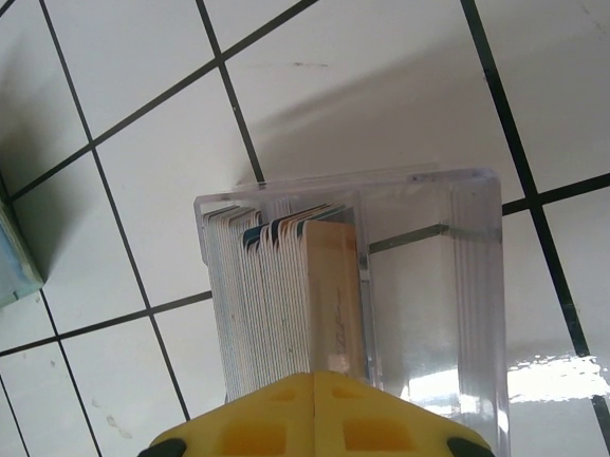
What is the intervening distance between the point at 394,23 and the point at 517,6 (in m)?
0.040

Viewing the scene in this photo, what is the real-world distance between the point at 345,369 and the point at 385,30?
0.392ft

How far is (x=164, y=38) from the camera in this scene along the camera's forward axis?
0.201 meters

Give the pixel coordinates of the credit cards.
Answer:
[258,300]

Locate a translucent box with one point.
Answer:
[443,279]

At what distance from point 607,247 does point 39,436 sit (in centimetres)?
39.0

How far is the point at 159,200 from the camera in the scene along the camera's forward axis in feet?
0.717

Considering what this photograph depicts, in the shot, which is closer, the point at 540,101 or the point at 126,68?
the point at 540,101

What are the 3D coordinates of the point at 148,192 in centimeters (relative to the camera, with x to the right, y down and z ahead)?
(-8.3, -1.9, 22.1)

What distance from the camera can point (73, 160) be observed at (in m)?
0.246

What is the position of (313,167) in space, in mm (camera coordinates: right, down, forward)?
(4, -25, 175)

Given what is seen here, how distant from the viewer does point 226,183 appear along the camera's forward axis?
0.197m

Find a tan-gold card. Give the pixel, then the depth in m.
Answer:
[334,289], 0.115 m

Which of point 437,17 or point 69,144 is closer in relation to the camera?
point 437,17

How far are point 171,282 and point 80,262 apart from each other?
0.076m

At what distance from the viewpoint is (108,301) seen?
9.92 inches

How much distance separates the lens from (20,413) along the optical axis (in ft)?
1.071

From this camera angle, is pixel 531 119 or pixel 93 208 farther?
pixel 93 208

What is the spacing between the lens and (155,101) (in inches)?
8.24

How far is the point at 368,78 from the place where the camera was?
0.159 m
